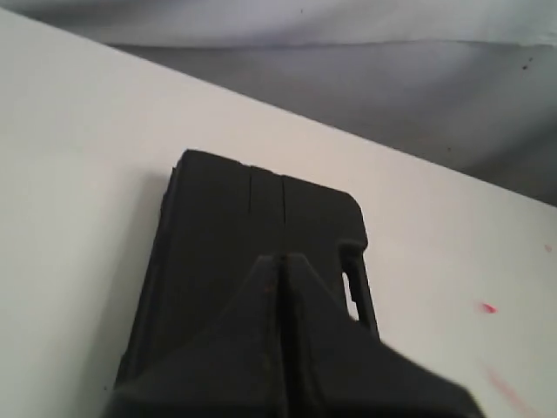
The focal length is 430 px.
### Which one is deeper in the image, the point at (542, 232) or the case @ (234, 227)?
Farther: the point at (542, 232)

